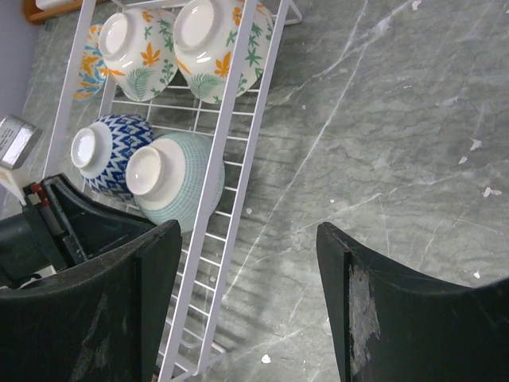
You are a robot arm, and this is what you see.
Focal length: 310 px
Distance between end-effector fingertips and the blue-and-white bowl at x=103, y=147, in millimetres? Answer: Looks like 278 millimetres.
